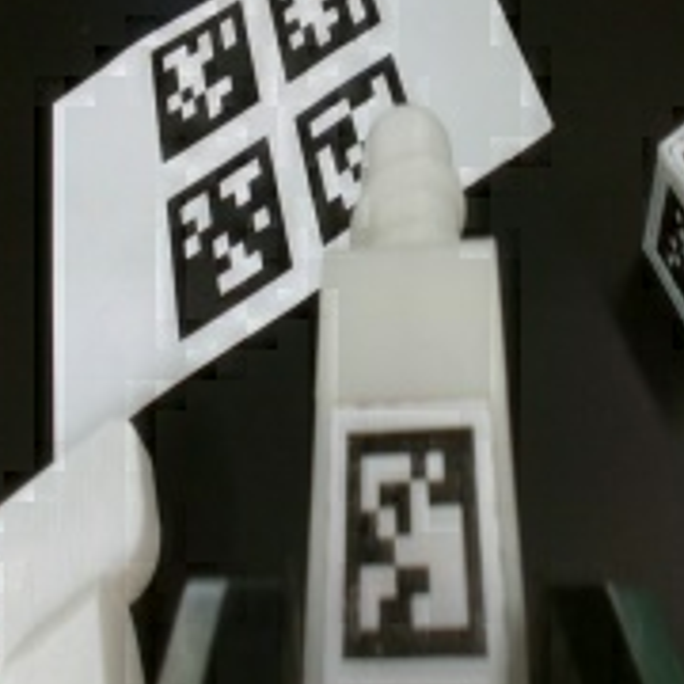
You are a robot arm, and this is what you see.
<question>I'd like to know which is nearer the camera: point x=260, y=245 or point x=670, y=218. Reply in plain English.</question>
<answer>point x=670, y=218</answer>
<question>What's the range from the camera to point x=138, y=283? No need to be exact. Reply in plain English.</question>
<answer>It's 262 millimetres away.</answer>
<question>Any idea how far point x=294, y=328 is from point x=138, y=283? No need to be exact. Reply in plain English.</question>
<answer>Straight line: 74 millimetres.</answer>
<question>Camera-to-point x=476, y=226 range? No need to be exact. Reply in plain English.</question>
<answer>I'd say 233 millimetres.</answer>
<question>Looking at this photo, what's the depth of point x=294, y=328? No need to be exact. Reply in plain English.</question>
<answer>237 millimetres or so.</answer>
